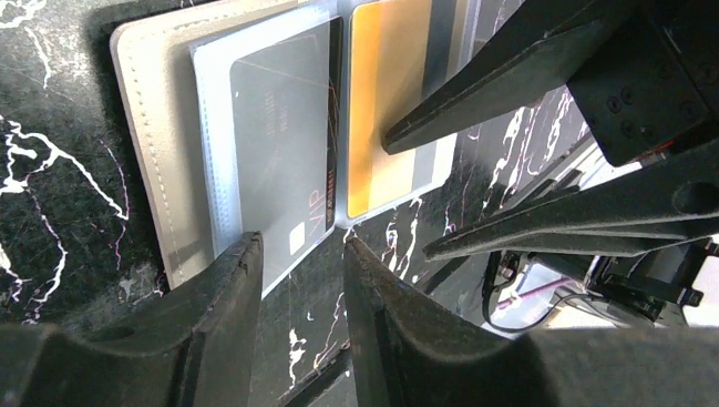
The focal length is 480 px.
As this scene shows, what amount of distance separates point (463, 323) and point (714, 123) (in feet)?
0.379

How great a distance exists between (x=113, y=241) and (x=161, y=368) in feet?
0.314

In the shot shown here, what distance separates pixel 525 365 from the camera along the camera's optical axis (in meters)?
0.037

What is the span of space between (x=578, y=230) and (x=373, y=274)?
3.02 inches

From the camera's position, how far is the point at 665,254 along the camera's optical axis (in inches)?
17.28

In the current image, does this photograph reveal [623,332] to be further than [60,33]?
No

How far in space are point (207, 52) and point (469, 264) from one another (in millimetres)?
342

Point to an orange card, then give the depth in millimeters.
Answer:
(396, 82), 178 millimeters

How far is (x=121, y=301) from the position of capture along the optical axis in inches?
5.55

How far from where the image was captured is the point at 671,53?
0.149 m

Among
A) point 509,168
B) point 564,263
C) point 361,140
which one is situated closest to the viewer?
point 361,140

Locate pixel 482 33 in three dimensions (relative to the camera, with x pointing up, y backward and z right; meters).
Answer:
(0.089, -0.256, 0.064)

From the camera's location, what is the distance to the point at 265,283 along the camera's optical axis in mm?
172

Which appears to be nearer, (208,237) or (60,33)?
(60,33)

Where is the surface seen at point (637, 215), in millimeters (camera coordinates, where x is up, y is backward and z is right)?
(-3, -134, 73)

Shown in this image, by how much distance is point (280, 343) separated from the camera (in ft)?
0.739

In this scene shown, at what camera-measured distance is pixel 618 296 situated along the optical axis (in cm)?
45.4

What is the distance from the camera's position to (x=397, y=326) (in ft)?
0.257
